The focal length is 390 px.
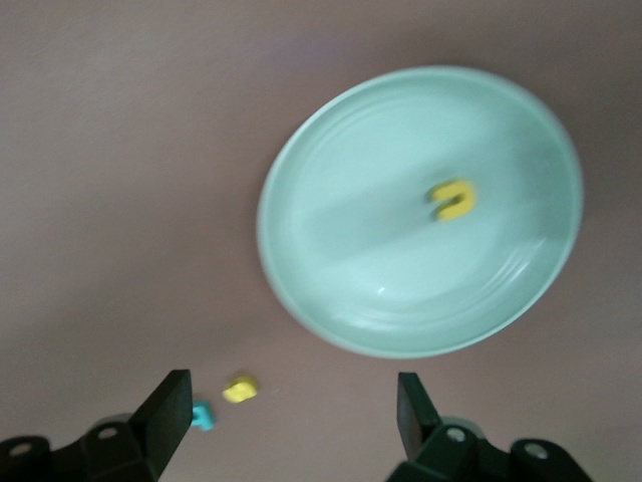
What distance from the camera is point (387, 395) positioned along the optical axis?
0.35 metres

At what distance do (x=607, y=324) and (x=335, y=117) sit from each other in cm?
26.7

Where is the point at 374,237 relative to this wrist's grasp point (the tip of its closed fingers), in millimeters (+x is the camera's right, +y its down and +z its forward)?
(46, -63, 105)

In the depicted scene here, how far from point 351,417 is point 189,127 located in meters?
0.28

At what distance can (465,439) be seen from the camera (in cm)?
10.4

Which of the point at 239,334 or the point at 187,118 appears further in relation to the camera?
the point at 239,334

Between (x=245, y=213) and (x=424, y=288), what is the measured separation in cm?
14.1

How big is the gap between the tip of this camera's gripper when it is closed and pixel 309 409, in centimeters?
21.5

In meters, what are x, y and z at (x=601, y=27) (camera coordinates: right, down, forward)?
(0.153, -0.118, 0.212)

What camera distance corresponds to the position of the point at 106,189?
10.37 inches

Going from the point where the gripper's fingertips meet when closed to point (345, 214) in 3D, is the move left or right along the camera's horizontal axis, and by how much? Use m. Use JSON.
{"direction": "right", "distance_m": 0.026}

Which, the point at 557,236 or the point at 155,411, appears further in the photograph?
the point at 557,236

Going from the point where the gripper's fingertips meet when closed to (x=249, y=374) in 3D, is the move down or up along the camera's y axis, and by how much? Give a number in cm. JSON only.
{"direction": "down", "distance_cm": 5.5}

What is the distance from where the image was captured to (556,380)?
33.1cm

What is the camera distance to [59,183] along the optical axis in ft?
0.86

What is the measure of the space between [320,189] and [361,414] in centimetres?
22.3

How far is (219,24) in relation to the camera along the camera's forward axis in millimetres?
216

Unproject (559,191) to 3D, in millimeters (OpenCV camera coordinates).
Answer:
(144, -31, 235)

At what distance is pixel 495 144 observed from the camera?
0.23 meters

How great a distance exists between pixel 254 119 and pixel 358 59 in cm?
7.2

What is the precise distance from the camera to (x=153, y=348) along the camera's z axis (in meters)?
0.33

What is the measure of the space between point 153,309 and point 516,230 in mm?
277

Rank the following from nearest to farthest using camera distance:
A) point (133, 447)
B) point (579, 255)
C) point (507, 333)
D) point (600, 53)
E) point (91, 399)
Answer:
1. point (133, 447)
2. point (600, 53)
3. point (579, 255)
4. point (507, 333)
5. point (91, 399)

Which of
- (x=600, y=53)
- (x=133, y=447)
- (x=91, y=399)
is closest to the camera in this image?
(x=133, y=447)

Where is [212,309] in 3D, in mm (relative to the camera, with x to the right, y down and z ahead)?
(-88, 53, 308)

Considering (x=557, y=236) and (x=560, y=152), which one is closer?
(x=560, y=152)

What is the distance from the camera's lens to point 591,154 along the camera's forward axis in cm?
24.2
